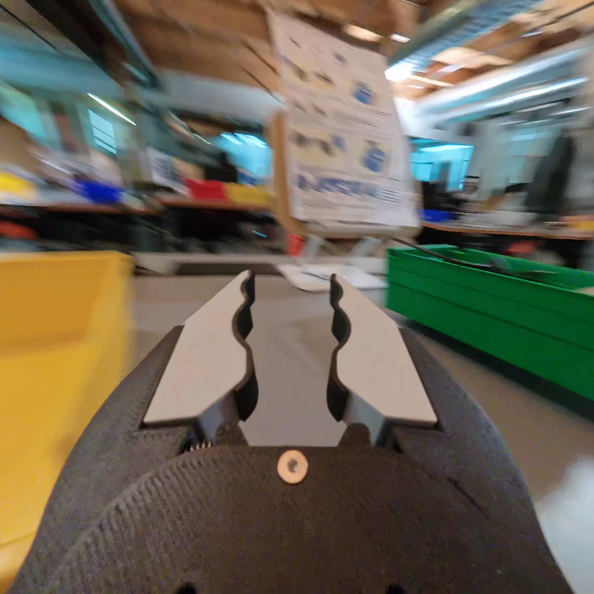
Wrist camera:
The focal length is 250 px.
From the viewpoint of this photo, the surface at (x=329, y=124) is 48.8 centimetres away.
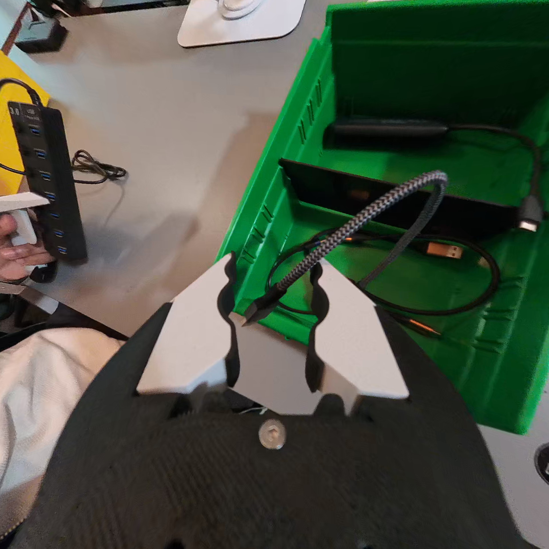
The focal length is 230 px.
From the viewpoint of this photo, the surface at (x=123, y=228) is 36.3 centimetres away.
